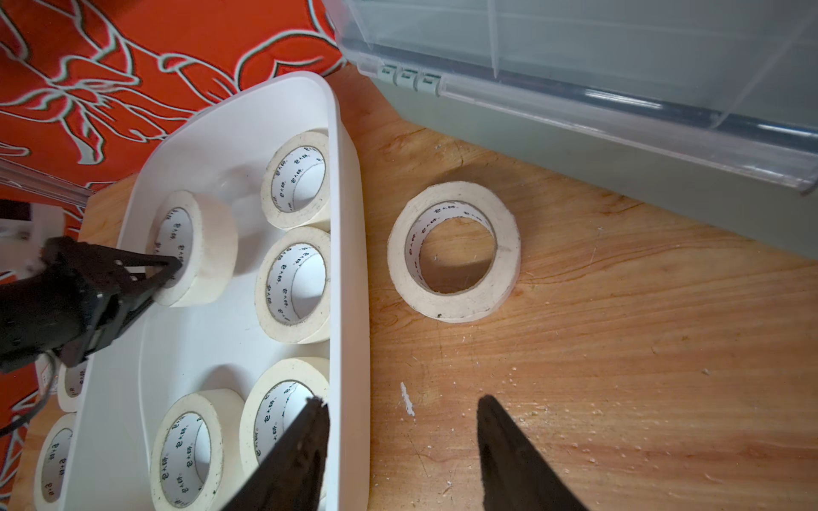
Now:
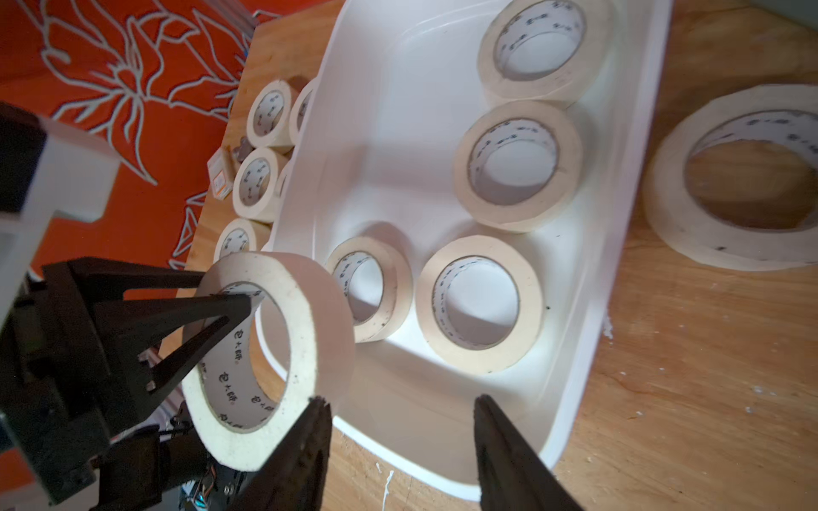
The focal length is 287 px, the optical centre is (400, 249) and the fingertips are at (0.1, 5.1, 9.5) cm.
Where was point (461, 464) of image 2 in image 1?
out of view
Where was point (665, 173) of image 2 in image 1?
[394, 265]
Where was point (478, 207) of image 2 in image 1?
[279, 332]
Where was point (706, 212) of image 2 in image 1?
[425, 289]
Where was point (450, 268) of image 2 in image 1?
[265, 402]
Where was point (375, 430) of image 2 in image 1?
out of view
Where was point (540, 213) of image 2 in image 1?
[323, 322]
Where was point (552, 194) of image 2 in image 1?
[327, 304]
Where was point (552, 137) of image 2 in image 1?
[320, 254]
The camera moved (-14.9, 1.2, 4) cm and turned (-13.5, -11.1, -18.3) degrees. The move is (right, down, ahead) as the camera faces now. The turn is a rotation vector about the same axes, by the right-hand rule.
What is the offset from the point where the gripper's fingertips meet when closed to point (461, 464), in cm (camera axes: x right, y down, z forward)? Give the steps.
Match in image 1: out of view, so can't triangulate
Depth by eye ≈ 21.2 cm
Right of the camera ≈ 4.6 cm
Down from the camera ≈ 14.9 cm
From the fingertips = (right, down, depth) - fingertips = (4.6, 14.9, 21.2) - (0.1, 5.1, 9.5) = (4.5, 9.8, 11.7) cm
Between the fingers? no
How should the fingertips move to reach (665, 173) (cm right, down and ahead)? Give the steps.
Match in image 1: (394, 265)
Lens distortion: small
With the camera's turn undone = (394, 265) rotated by (13.5, 11.1, 18.3) degrees = (456, 204)
Disparity in x = 456 - 665 = -209 px
Pixels from centre = 456 - 400 = 56 px
Depth = (focal length * move right - pixels from centre * move ahead) / disparity = (287 * (-14.9) - 56 * 4) / (-209) = (-4276.3 - 224) / (-209) = -4500.3 / (-209) = 21.5 cm
Right of the camera ≈ 20.0 cm
Down from the camera ≈ -5.3 cm
From the fingertips = (right, down, depth) - fingertips = (20.0, -5.3, 21.5) - (0.1, 5.1, 9.5) = (19.9, -10.4, 12.0) cm
Between the fingers? no
